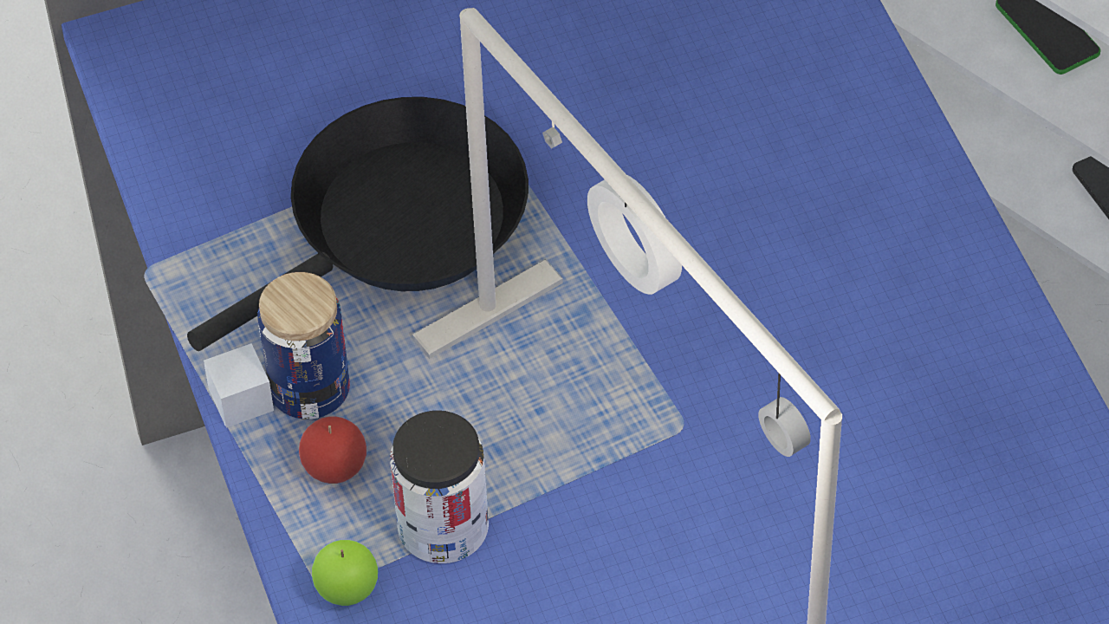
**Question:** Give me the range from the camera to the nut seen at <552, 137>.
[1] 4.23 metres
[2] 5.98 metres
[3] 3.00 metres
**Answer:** 3

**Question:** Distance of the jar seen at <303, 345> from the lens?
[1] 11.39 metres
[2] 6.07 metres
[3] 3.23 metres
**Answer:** 3

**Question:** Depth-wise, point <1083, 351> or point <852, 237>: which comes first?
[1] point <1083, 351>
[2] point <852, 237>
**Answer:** 2

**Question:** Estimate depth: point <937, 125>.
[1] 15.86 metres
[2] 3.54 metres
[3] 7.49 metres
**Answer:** 2

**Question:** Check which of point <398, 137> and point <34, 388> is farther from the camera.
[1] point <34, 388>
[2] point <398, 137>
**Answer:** 1

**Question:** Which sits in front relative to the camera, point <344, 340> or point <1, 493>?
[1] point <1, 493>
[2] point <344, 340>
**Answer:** 2

